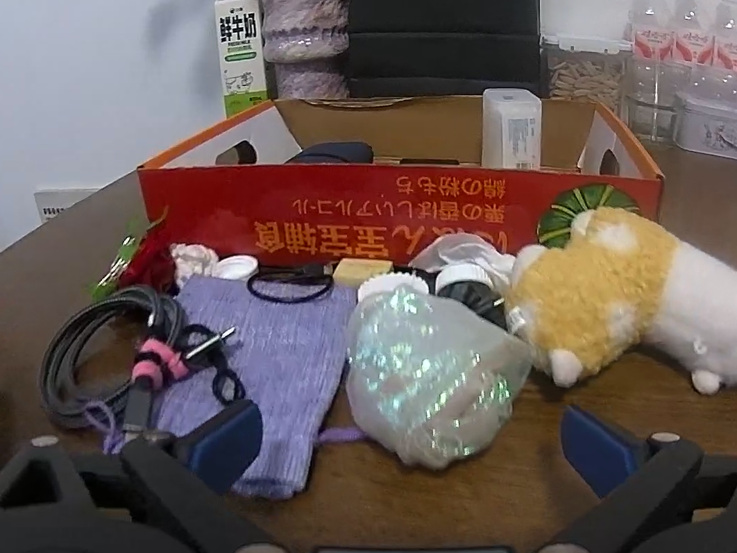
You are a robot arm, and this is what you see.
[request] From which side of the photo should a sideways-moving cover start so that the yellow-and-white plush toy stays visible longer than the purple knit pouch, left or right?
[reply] left
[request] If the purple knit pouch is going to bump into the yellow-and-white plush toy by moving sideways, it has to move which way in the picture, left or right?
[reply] right
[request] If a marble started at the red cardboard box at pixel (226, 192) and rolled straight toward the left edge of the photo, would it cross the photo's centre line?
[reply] no
